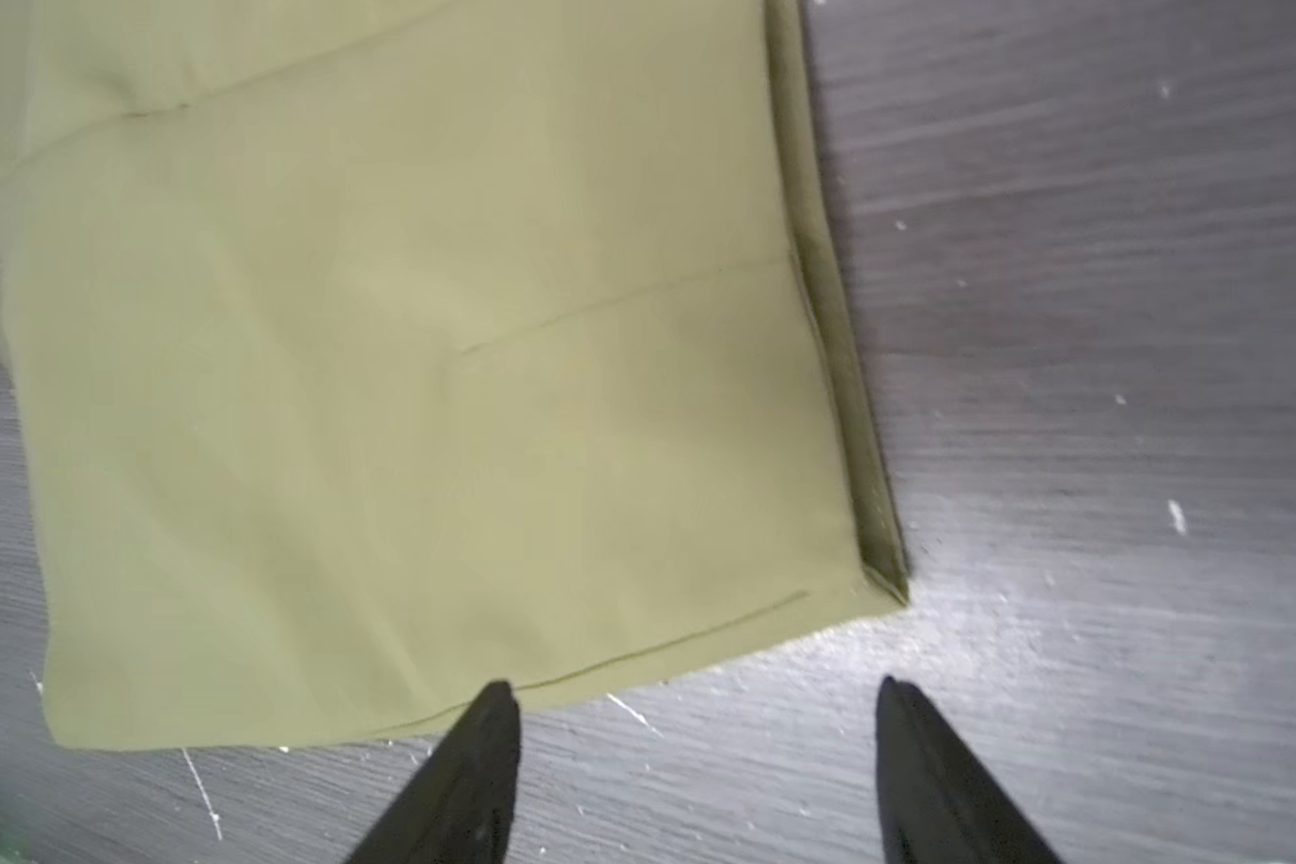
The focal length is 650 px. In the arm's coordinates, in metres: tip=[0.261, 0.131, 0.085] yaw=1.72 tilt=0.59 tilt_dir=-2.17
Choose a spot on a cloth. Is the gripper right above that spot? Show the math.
Cloth: pixel (421, 328)
Going straight down, the gripper lands at: (826, 539)
Gap right in the image ≈ -0.123 m
Gap up in the image ≈ 0.046 m
Image right, in the arm's axes = (cos(yaw), sin(yaw)) = (cos(1.72), sin(1.72)) = (-0.149, 0.989)
Image up, in the arm's axes = (-sin(yaw), cos(yaw)) = (-0.989, -0.149)
Move = gap right · image right + gap up · image up = -0.123 · (-0.149, 0.989) + 0.046 · (-0.989, -0.149) = (-0.027, -0.129) m
Target = tip + move = (0.261, 0.131) + (-0.027, -0.129) = (0.234, 0.002) m
Distance to move = √((-0.027)² + (-0.129)²) = 0.132 m
Lined up (within 0.02 m)? 0.132 ≥ 0.02, so no
